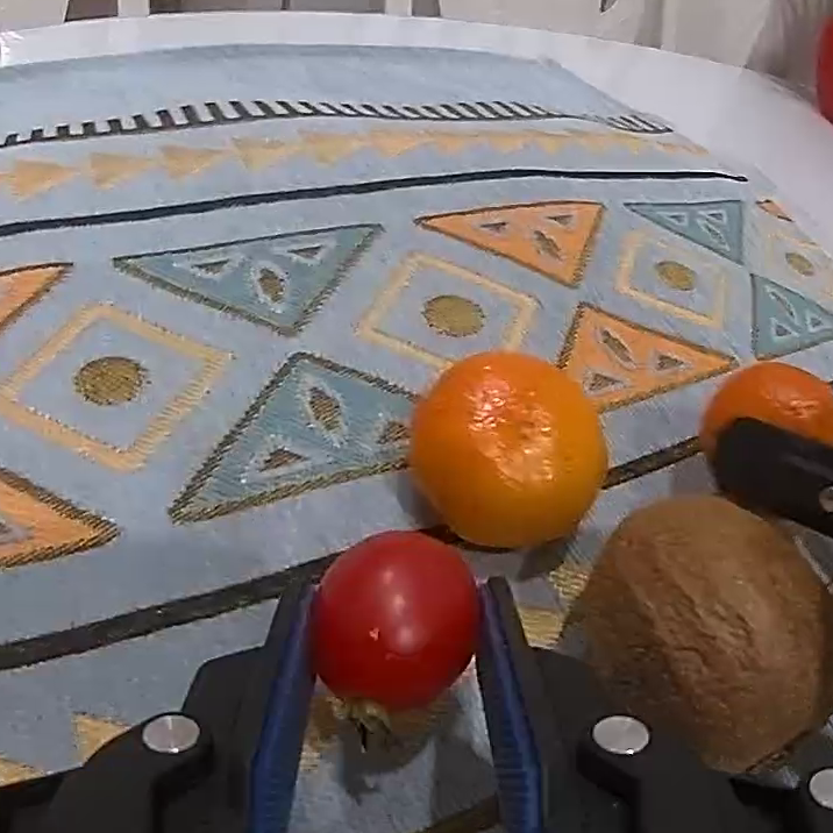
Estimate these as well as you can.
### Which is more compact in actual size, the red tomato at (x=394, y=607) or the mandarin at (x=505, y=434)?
the red tomato

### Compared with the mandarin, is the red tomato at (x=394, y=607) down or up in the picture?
down

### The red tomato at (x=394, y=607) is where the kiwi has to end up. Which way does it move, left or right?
left

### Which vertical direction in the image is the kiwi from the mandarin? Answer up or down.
down

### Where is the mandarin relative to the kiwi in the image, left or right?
left

